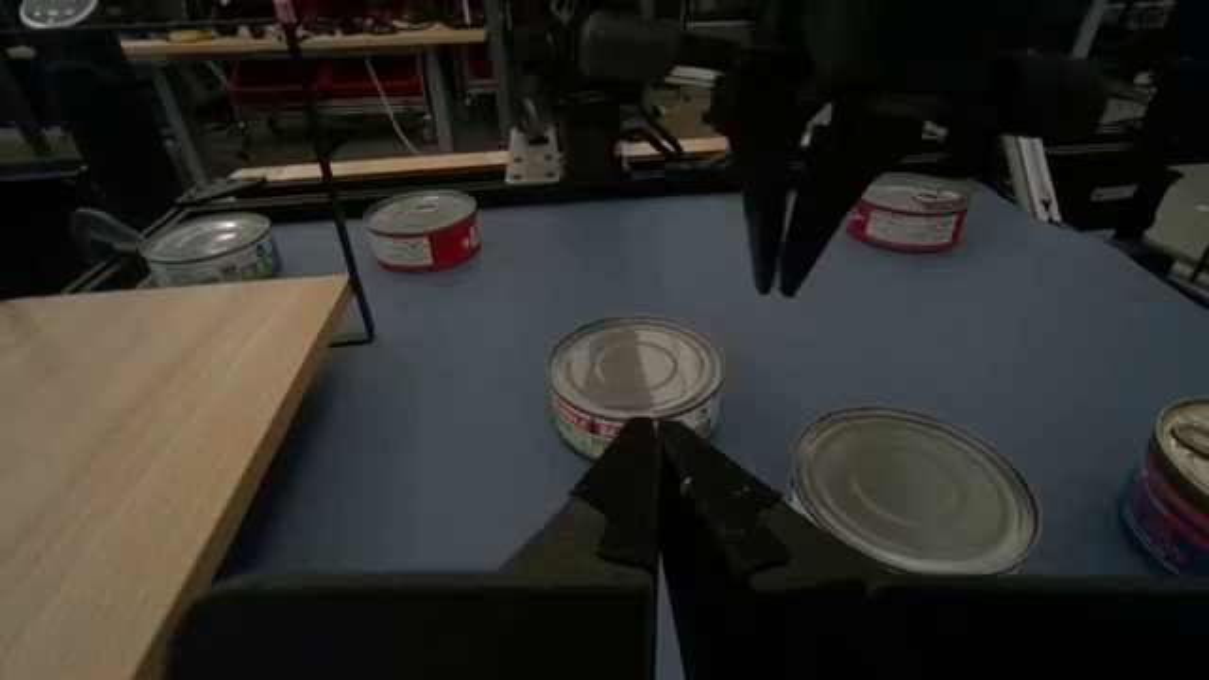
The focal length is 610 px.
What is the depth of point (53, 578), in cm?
19.1
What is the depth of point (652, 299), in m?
0.412
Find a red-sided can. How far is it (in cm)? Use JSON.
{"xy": [422, 223], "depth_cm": 44.8}
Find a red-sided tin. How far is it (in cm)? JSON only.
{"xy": [913, 206], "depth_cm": 44.8}
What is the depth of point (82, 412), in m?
0.261
